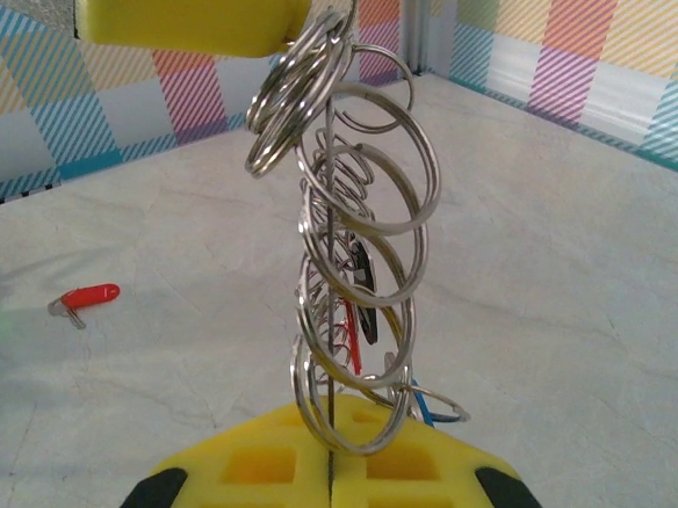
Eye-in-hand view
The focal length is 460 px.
I want to know how far the surface at 275,234 is from the camera. (Unit: cm) Round it. Just the number.
=> 47
Tell me the distance from the viewpoint to the surface at 154,110. (Unit: cm) Round it. Just the number.
=> 67
Is the surface at 102,389 in front of the surface at 21,129, as seen from the camera? Yes or no?
=> yes
the depth at the surface at 564,396? (Unit: cm) Round it. Just the number.
=> 32
If I'm looking through this camera, how far away is the surface at 507,153? (Unit: cm) Round it. Just the number.
=> 57
